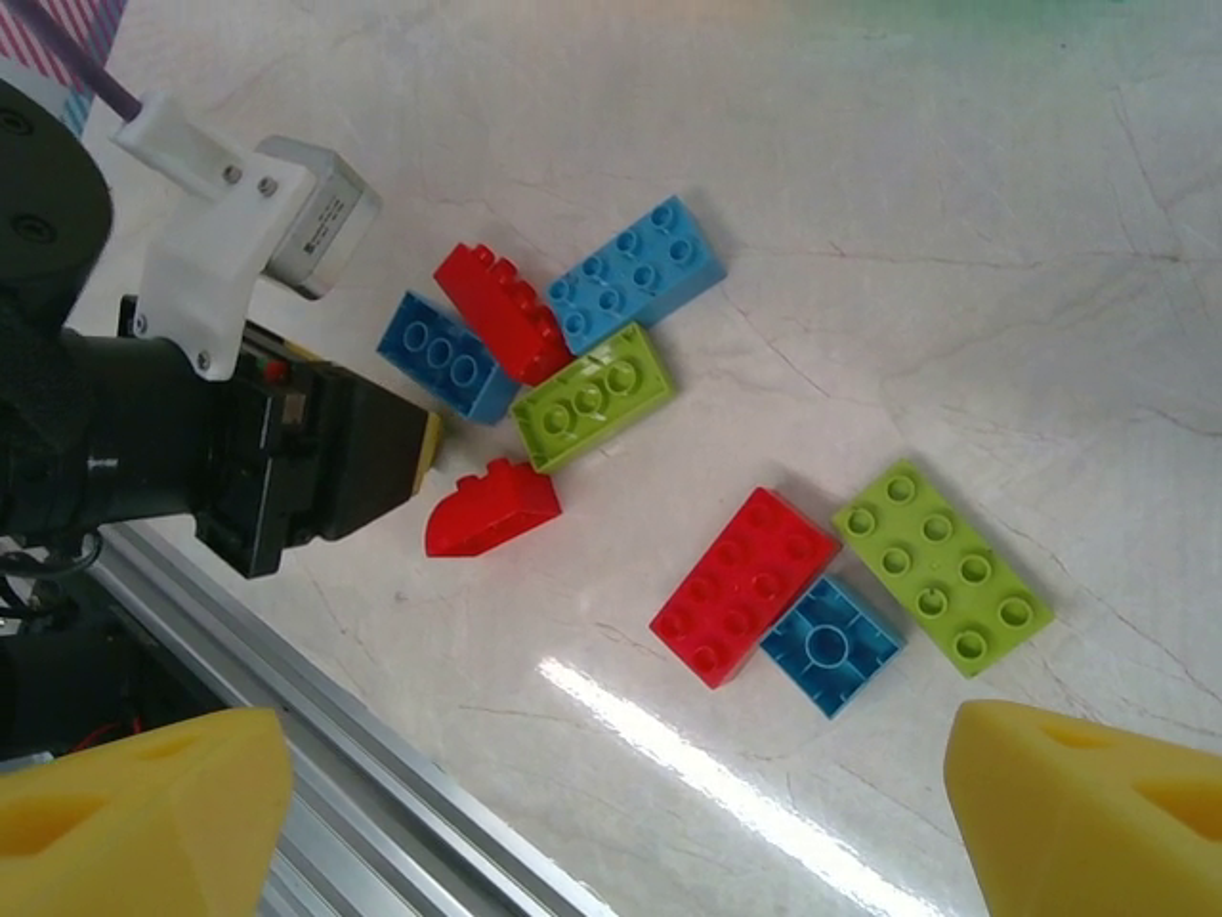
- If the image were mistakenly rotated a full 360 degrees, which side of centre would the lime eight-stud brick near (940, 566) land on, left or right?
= right
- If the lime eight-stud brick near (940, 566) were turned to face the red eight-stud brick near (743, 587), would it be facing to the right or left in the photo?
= left
